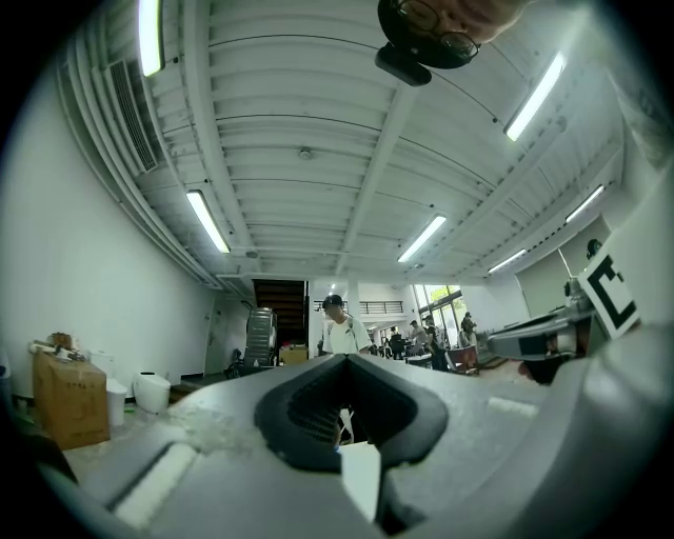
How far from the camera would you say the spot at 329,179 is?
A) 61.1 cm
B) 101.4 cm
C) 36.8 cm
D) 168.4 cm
D
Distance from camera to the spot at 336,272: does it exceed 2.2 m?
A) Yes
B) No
A
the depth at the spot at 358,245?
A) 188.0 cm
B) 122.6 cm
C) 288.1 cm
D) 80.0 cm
C
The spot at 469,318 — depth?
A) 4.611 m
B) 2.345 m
A
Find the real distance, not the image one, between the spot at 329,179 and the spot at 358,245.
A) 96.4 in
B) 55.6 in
B
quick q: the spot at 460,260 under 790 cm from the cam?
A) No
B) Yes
B
